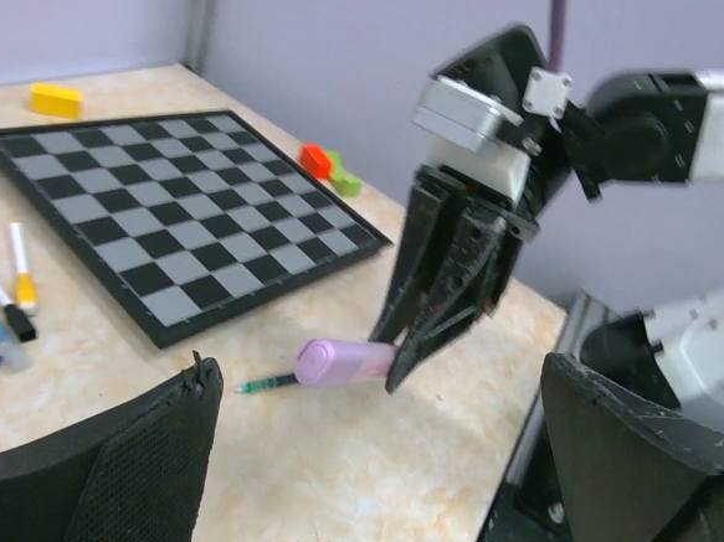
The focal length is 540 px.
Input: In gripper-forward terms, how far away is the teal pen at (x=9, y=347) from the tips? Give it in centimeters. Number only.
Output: 14.1
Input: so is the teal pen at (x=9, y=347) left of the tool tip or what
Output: Yep.
